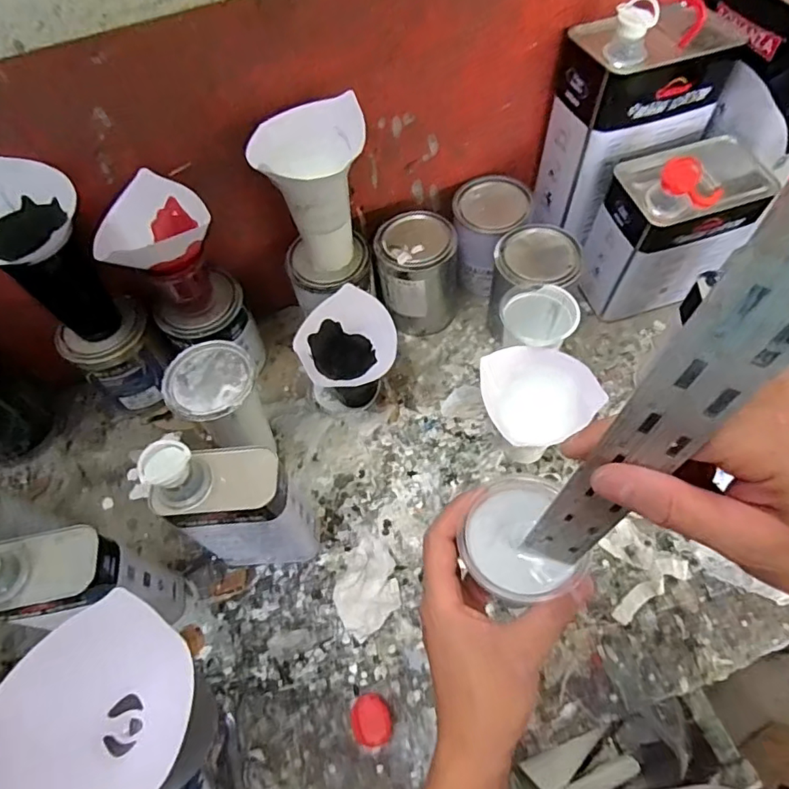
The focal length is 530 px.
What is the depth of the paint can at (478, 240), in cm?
75.9
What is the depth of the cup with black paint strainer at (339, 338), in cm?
67.4
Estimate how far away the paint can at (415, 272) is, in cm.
74.0
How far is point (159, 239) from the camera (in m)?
0.551
